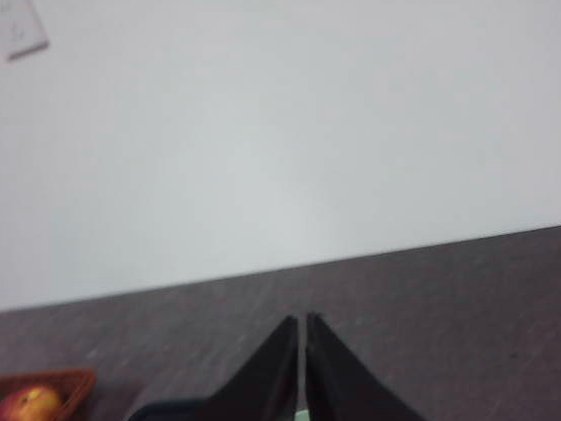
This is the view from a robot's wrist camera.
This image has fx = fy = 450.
- Check which of the white wall socket at pixel (15, 23) and the spot at (490, 298) is farther from the camera.
= white wall socket at pixel (15, 23)
- In the actual world, the spot at (38, 280) is how far from the spot at (447, 417) (cm)?
= 82.3
